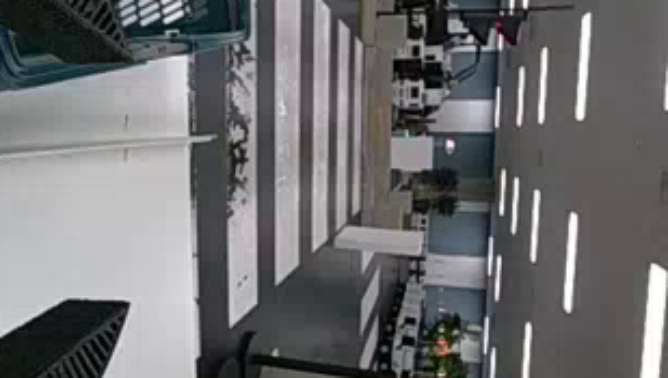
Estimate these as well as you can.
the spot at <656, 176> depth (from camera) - 3848 millimeters
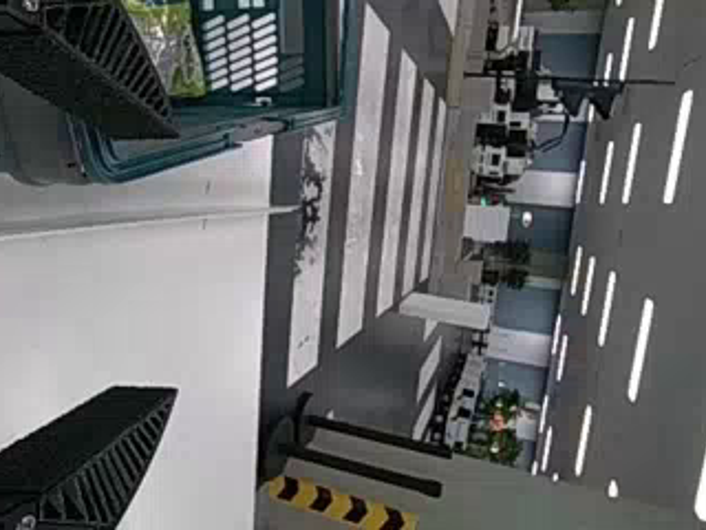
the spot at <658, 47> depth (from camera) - 6764 millimeters
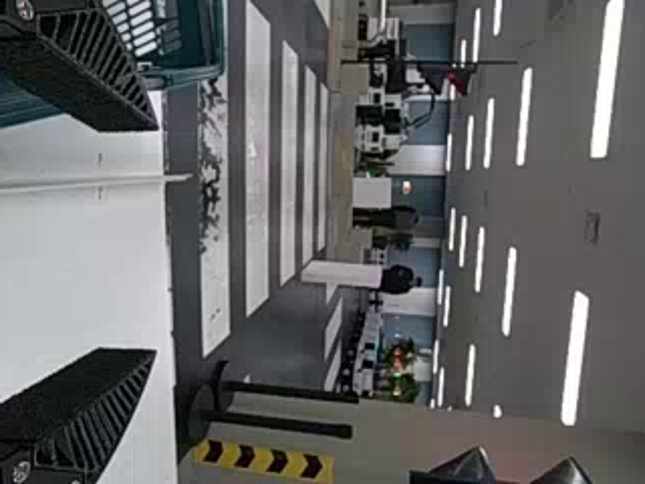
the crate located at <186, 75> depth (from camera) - 364 millimeters
